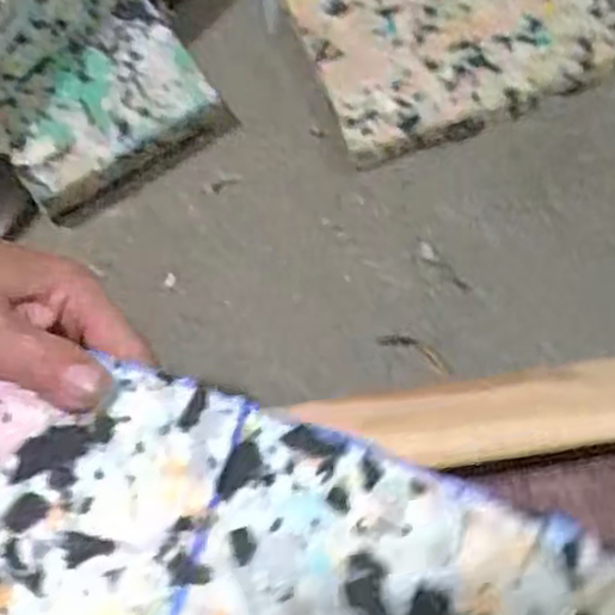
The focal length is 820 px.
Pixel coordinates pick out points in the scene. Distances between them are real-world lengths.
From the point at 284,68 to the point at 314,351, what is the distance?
0.873 ft

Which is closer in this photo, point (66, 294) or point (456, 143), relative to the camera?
point (66, 294)

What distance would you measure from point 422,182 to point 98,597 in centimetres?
40.3

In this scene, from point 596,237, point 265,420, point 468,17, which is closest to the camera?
point 265,420

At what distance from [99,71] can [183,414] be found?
37.1 centimetres

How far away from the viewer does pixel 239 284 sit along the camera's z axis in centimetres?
58.6

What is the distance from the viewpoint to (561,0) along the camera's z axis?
0.669 meters

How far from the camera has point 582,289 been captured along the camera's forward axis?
1.885ft

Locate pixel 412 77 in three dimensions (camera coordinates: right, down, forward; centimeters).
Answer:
(8.3, -18.3, 64.5)

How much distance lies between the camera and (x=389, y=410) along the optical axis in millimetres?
449

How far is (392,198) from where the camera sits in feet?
1.990

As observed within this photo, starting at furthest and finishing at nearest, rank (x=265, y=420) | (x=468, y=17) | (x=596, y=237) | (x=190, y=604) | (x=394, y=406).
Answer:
1. (x=468, y=17)
2. (x=596, y=237)
3. (x=394, y=406)
4. (x=265, y=420)
5. (x=190, y=604)

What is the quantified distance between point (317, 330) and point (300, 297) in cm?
2.8

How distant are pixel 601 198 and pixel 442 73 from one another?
158 millimetres

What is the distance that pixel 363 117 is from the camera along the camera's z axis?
62.5cm

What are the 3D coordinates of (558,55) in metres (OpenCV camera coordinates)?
(0.202, -0.203, 0.649)

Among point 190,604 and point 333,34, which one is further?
point 333,34

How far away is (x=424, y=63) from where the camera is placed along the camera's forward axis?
2.135ft

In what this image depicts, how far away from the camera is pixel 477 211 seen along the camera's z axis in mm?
598

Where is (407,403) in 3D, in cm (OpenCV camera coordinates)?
(5.5, 5.2, 45.1)

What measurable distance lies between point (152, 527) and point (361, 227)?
1.110 feet

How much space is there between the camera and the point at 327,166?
2.054ft

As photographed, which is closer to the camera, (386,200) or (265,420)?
(265,420)
